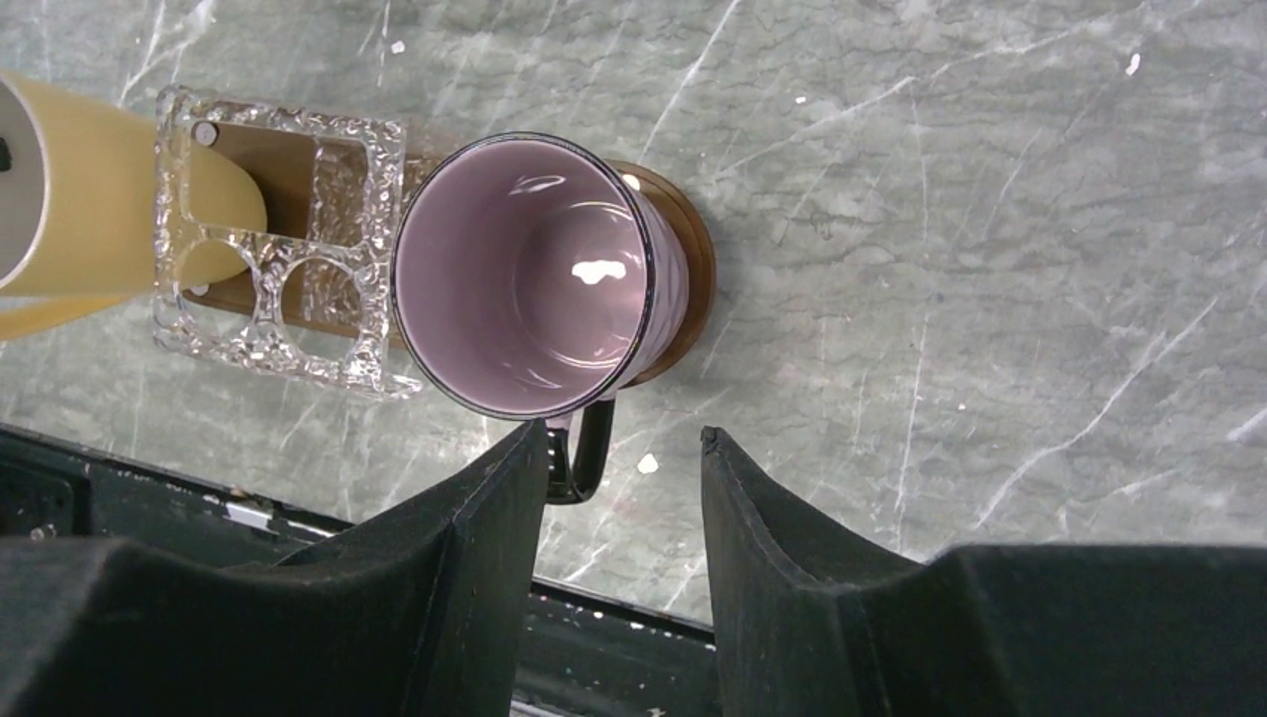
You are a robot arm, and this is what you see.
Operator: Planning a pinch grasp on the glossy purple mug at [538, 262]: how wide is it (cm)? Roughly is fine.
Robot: 9cm.
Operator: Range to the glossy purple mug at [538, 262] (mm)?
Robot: 278mm.
